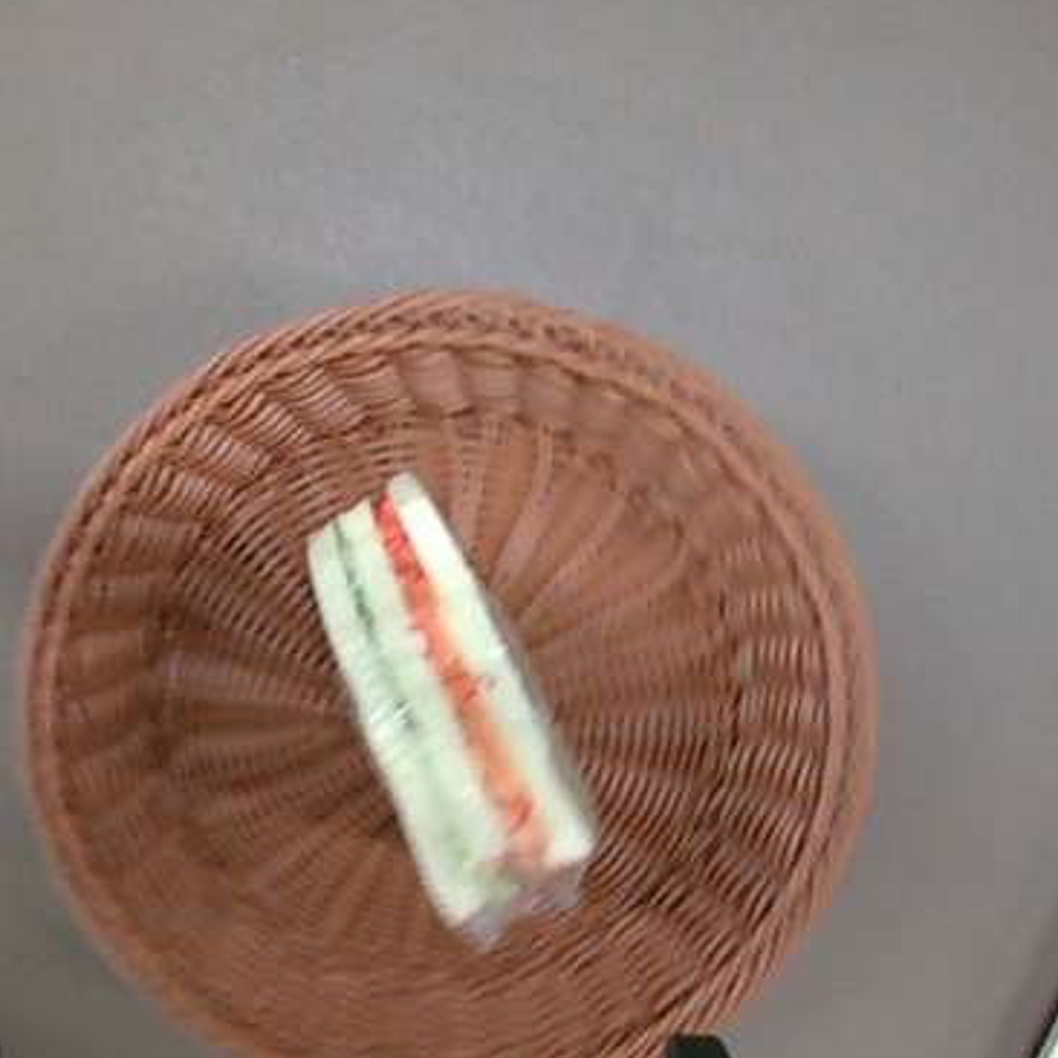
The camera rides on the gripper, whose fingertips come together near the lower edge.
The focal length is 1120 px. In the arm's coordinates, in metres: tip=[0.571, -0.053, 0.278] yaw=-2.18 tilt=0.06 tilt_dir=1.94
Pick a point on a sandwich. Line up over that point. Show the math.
Sandwich: pixel (446, 709)
Spot straight below the gripper: (400, 737)
Offset right in the image ~ 0.015 m
Offset up in the image ~ 0.008 m
Image right, in the arm's axes = (cos(yaw), sin(yaw)) = (cos(-2.18), sin(-2.18)) = (-0.572, -0.820)
Image up, in the arm's axes = (-sin(yaw), cos(yaw)) = (0.820, -0.572)
Move = offset right * image right + offset up * image up = 0.015 * (-0.572, -0.820) + 0.008 * (0.820, -0.572) = (-0.002, -0.017) m
New position = tip + move = (0.571, -0.053) + (-0.002, -0.017) = (0.569, -0.070) m
Distance to move = sqrt((-0.002)**2 + (-0.017)**2) = 0.017 m
Lined up before the move (within 0.02 m)? 0.017 < 0.02, so yes
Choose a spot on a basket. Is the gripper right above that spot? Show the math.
Basket: pixel (160, 854)
Spot straight below the gripper: (400, 737)
Offset right in the image ~ -0.094 m
Offset up in the image ~ -0.064 m
Image right, in the arm's axes = (cos(yaw), sin(yaw)) = (cos(-2.18), sin(-2.18)) = (-0.572, -0.820)
Image up, in the arm's axes = (-sin(yaw), cos(yaw)) = (0.820, -0.572)
Move = offset right * image right + offset up * image up = -0.094 * (-0.572, -0.820) + (-0.064) * (0.820, -0.572) = (0.001, 0.114) m
New position = tip + move = (0.571, -0.053) + (0.001, 0.114) = (0.572, 0.061) m
Distance to move = sqrt(0.001**2 + 0.114**2) = 0.114 m
Lined up (within 0.02 m)? 0.114 >= 0.02, so no
